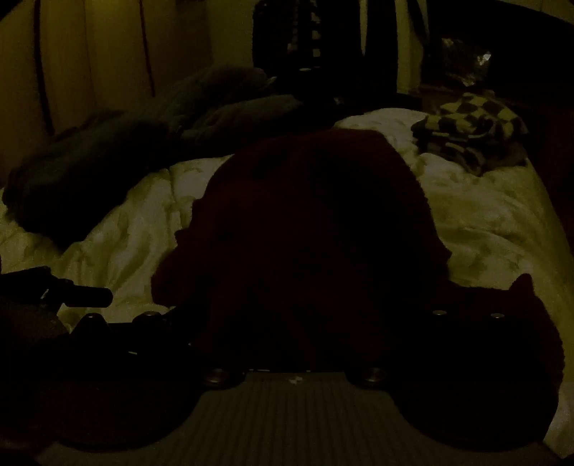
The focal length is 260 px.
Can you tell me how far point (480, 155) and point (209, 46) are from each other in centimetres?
287.0

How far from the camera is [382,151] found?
21.6cm

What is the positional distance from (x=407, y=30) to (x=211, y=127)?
1.67 metres

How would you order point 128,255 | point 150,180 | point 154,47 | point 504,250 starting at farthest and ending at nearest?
point 154,47
point 150,180
point 128,255
point 504,250

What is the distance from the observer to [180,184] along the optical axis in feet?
1.38

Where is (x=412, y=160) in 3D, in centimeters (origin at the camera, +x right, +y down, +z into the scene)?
(24.6, -14.8, 50.9)

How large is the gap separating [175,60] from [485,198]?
6.994 ft

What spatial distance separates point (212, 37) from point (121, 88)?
1.50 meters

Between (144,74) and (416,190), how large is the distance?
193.6 centimetres

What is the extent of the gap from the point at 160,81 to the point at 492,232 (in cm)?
205.4

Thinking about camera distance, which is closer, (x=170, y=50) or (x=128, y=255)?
(x=128, y=255)

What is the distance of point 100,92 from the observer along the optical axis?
116.1 cm

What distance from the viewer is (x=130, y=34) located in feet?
3.83

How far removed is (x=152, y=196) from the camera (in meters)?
0.38

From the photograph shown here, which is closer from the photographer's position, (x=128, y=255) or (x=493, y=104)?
(x=128, y=255)

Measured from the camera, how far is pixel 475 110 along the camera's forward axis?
49.3cm

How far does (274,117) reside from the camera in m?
0.61

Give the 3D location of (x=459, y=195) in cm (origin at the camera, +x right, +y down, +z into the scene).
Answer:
(23.7, -5.2, 33.2)

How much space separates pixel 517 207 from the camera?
26.1 cm

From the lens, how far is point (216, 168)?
47.3cm

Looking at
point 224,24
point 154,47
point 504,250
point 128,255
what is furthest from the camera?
point 224,24

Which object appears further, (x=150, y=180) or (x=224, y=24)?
(x=224, y=24)

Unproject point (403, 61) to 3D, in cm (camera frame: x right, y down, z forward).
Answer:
(74.0, -116.2, 145.1)
